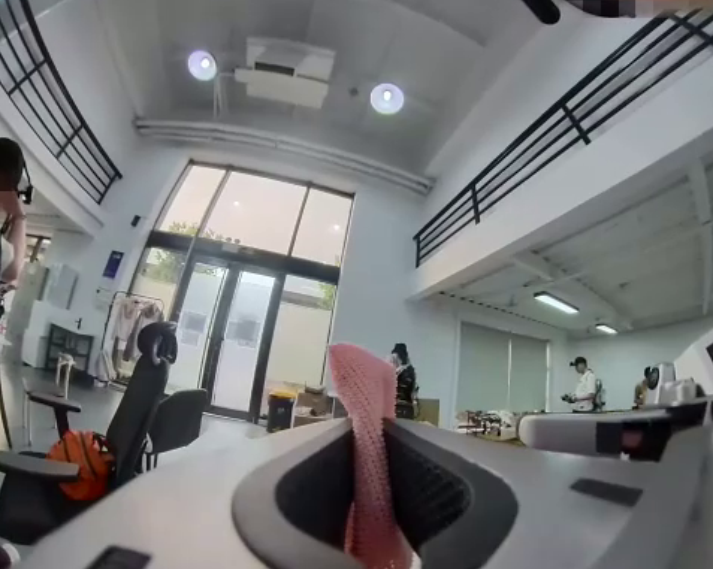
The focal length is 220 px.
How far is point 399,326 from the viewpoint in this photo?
3.45 metres

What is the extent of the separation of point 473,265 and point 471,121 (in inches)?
94.77

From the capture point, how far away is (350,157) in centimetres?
369.2

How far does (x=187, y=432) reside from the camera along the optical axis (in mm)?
955

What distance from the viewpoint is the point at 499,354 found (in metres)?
3.96

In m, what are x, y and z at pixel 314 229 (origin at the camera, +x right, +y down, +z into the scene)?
(-0.718, -0.957, 3.847)

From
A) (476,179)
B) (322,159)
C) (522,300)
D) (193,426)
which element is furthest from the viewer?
(322,159)

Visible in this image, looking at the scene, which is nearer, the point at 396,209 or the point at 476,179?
the point at 476,179

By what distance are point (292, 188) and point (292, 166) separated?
0.40 m

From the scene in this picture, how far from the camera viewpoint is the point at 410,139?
4.01 meters

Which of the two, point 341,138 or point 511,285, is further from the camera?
point 341,138

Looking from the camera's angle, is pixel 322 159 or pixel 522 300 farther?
pixel 322 159

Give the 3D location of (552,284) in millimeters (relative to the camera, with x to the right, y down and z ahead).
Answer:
(2543, -56, 2397)

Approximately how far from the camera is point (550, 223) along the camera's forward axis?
1478 millimetres

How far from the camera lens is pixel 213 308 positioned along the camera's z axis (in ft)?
9.91

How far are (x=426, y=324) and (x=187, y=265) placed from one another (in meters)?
3.90

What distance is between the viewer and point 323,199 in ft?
13.41

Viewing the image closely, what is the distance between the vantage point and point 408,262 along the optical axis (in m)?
3.84

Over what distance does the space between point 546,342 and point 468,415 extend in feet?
10.50

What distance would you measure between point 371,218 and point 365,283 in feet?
3.96

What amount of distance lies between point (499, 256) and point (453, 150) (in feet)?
7.90

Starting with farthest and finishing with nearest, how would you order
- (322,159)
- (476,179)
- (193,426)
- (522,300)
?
(322,159) > (522,300) > (476,179) > (193,426)

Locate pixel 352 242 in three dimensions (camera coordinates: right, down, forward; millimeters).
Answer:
(-75, -690, 3703)
